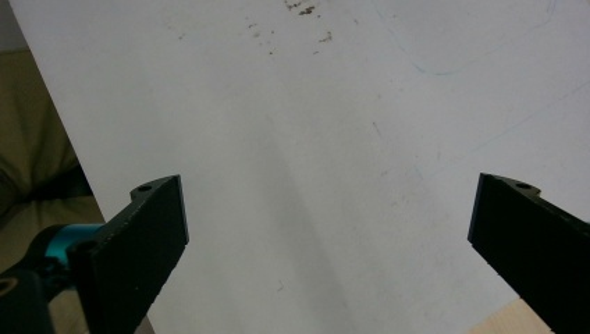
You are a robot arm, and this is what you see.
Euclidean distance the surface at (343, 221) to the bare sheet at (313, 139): 7.4 centimeters
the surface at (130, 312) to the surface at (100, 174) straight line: 22.0 centimeters
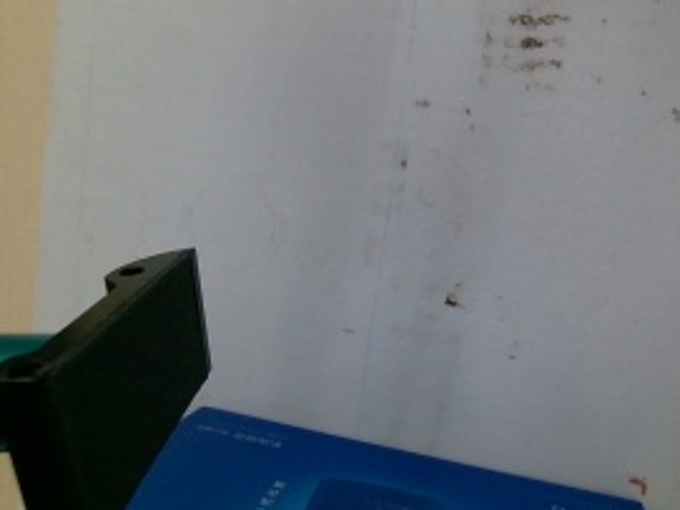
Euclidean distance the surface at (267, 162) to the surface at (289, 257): 5.3 centimeters
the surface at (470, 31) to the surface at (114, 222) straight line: 22.3 centimeters
